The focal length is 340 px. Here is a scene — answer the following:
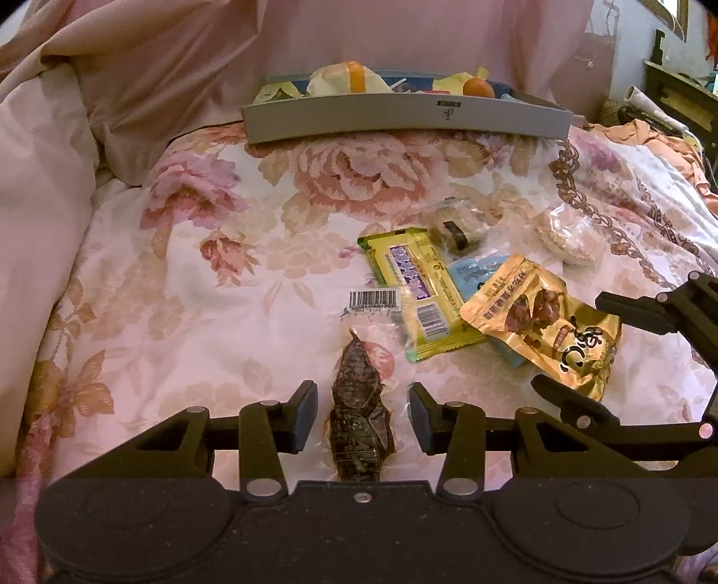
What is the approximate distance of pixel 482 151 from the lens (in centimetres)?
30.5

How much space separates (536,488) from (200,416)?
8.9cm

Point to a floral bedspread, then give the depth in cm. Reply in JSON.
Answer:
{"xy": [189, 252], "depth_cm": 23.4}

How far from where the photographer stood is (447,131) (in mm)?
293

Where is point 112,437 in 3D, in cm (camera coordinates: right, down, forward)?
(-14.4, 7.3, 14.4)

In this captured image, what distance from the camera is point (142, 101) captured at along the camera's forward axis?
284 mm

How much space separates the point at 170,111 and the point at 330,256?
0.31 meters

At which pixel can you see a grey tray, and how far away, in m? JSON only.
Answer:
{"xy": [404, 119], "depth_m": 0.265}

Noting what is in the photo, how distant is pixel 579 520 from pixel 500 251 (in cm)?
25.8

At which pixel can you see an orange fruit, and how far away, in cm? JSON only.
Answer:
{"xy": [478, 88], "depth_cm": 27.6}

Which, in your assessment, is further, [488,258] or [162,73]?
[162,73]

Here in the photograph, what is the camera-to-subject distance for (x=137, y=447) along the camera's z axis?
65mm

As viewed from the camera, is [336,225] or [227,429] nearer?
[227,429]

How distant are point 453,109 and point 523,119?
83 millimetres

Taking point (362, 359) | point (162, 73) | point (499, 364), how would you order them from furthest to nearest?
1. point (162, 73)
2. point (499, 364)
3. point (362, 359)

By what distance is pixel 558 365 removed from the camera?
0.16m

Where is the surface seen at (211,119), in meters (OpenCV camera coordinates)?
(-0.196, -0.248, 0.353)

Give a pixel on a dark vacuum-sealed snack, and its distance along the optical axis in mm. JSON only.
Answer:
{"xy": [361, 418], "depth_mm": 137}

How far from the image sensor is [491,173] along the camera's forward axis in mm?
318

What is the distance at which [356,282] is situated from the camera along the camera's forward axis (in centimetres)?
24.2

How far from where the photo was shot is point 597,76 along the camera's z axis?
61.4 cm
